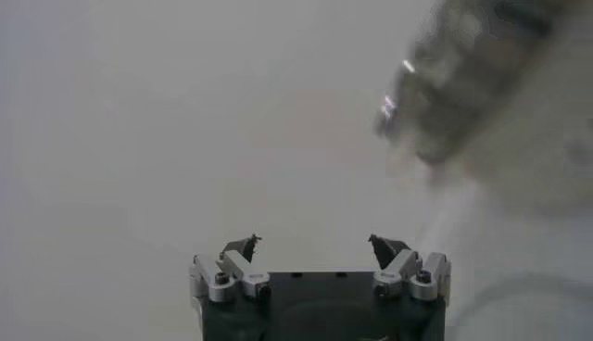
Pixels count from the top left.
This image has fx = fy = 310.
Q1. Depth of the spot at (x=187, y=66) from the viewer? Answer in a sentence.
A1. The depth at the spot at (x=187, y=66) is 592 mm.

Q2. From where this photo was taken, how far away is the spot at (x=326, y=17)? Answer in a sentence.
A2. The spot at (x=326, y=17) has a depth from the camera of 601 mm.

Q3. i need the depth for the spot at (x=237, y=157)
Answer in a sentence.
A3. From where the picture was taken, the spot at (x=237, y=157) is about 587 mm away.

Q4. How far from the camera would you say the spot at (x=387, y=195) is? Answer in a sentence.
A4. In camera coordinates, the spot at (x=387, y=195) has a depth of 598 mm.

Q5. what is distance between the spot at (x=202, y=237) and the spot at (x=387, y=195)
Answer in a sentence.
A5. Taking depth into account, the spot at (x=202, y=237) and the spot at (x=387, y=195) are 367 mm apart.

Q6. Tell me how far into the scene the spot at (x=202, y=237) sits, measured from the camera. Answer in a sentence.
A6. From the viewpoint of this photo, the spot at (x=202, y=237) is 578 mm away.

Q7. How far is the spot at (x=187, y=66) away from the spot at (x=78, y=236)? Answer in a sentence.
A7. The distance separating the spot at (x=187, y=66) and the spot at (x=78, y=236) is roughly 392 mm.

